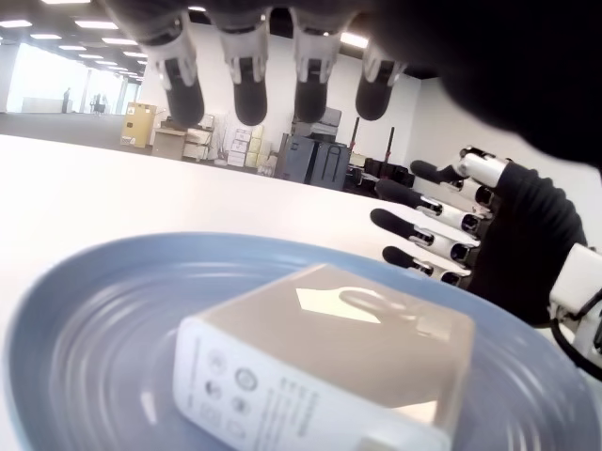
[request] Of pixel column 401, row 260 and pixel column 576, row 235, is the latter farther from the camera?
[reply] No.
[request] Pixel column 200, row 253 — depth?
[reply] From where the picture was taken, pixel column 200, row 253 is about 0.169 m away.
